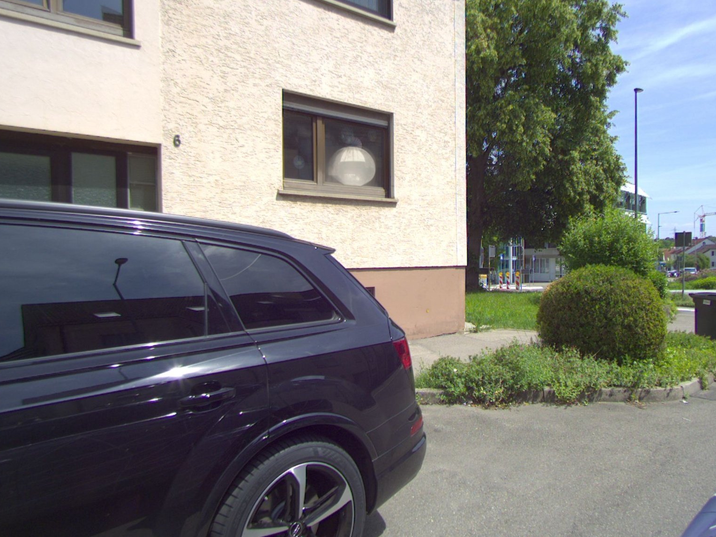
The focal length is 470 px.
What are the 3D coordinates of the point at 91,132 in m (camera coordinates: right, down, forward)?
(-2.88, -1.41, 4.99)

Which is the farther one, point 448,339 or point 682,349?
point 448,339

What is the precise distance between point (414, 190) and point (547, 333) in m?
3.01

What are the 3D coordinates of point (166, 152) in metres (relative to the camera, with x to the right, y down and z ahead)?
(-2.26, -1.32, 5.48)

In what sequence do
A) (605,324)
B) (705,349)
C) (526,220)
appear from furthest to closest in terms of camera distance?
(526,220) → (705,349) → (605,324)

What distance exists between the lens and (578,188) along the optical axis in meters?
16.1

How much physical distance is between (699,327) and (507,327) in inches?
122

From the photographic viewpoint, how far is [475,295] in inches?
605

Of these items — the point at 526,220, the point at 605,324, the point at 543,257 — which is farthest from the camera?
the point at 543,257

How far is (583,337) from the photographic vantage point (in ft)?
19.0

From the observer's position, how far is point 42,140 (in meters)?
4.93

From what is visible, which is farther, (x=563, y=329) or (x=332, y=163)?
(x=332, y=163)

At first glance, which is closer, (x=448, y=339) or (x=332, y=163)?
(x=332, y=163)

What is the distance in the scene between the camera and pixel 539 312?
6575 mm

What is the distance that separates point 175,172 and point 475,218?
15187mm

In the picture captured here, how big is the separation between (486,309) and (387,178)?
540 centimetres

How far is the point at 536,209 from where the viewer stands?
18.2 metres

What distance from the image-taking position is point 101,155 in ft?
17.3

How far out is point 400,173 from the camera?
758cm

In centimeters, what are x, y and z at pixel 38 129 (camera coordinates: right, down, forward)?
(-328, -137, 475)

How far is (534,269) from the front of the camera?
5173 cm

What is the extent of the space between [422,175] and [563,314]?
3.17 metres

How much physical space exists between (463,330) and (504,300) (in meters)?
5.85
